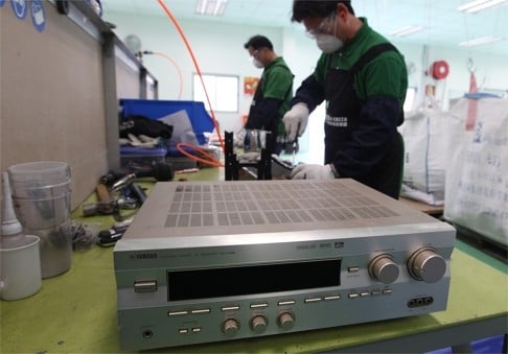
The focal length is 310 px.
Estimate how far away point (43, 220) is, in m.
0.539
